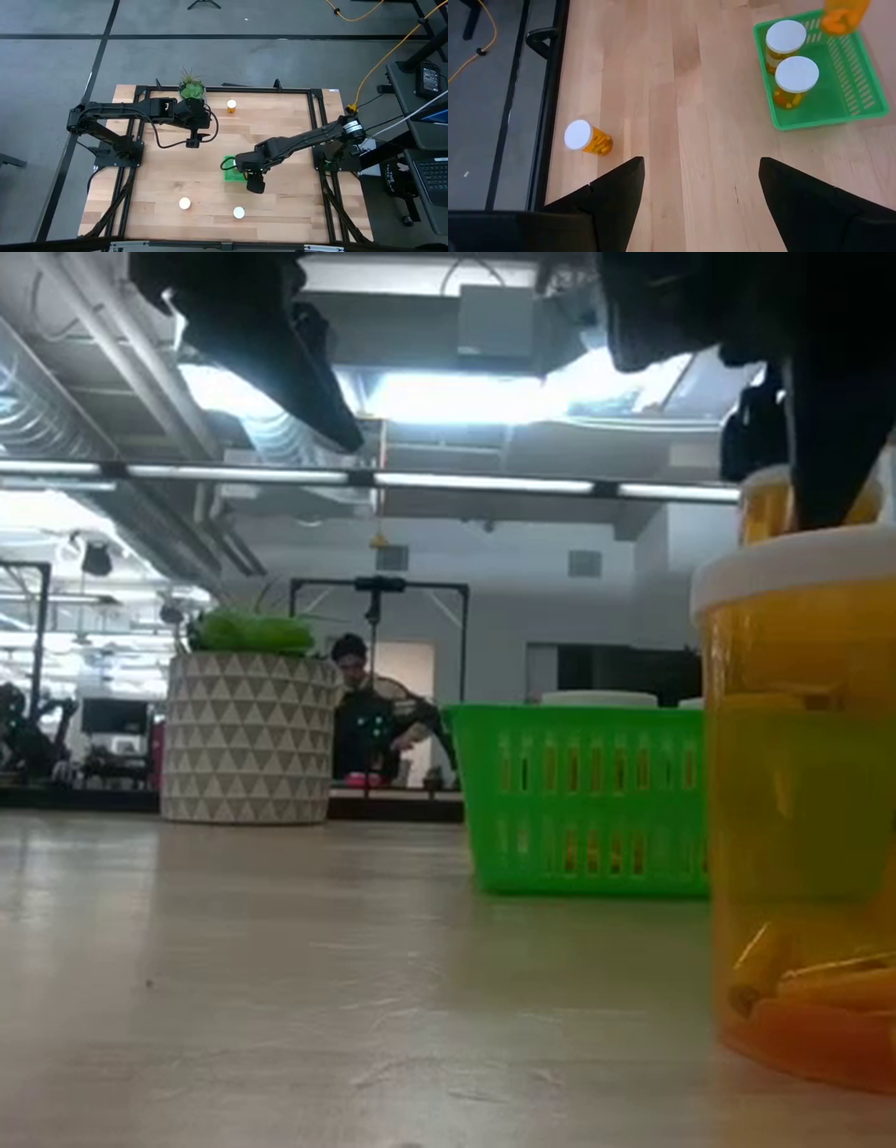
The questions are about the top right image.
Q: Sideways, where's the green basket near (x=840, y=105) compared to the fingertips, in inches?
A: 8.3 in to the right
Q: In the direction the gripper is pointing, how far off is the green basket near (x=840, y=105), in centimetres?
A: ~19.7 cm
